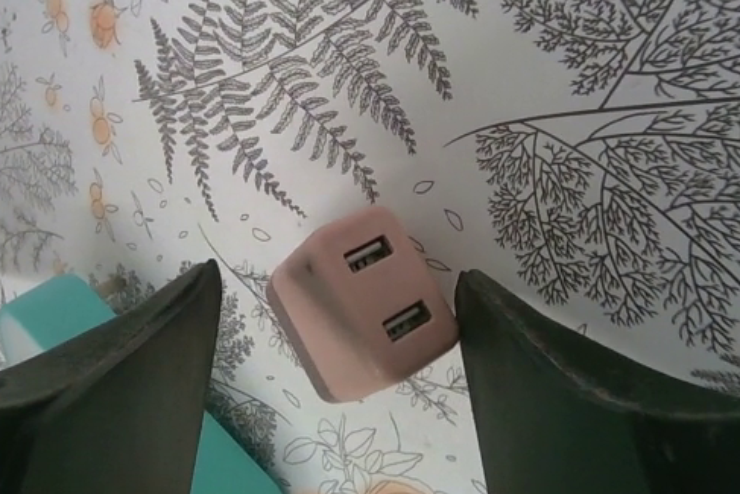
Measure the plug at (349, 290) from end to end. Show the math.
Physical span ≈ 4.1 cm
Edge pixels: (317, 229), (399, 381)
Span in the image = √((399 - 317)² + (381 - 229)²) = 173 px
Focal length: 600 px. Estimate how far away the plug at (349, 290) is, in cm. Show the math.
Distance from the camera = focal length · physical span / span in the image = 600 · 4.1 / 173 = 14.2 cm
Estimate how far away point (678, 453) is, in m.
0.050
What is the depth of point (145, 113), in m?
0.234
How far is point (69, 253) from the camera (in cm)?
29.5
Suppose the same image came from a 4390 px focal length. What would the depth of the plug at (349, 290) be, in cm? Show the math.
Distance from the camera = focal length · physical span / span in the image = 4390 · 4.1 / 173 = 104.0 cm
